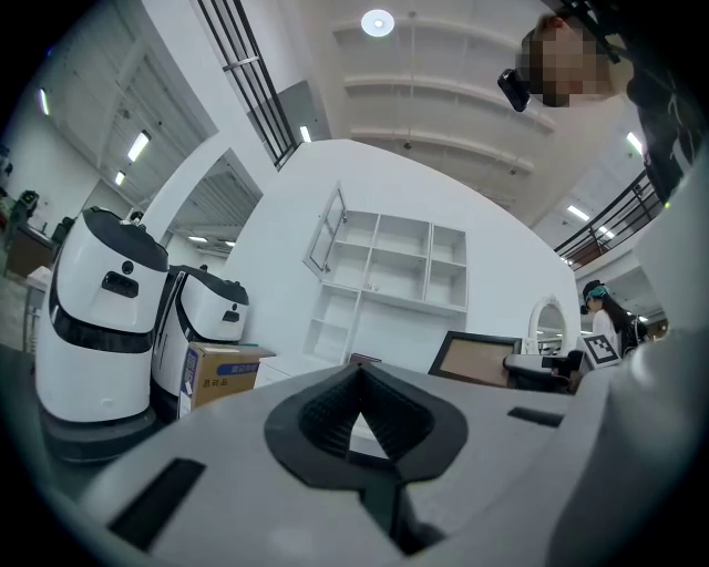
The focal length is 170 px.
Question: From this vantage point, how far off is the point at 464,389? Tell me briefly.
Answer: Close to 6.8 cm.

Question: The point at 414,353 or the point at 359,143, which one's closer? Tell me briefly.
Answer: The point at 414,353, I think.

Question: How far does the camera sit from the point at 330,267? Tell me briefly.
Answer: Roughly 126.6 cm from the viewpoint.

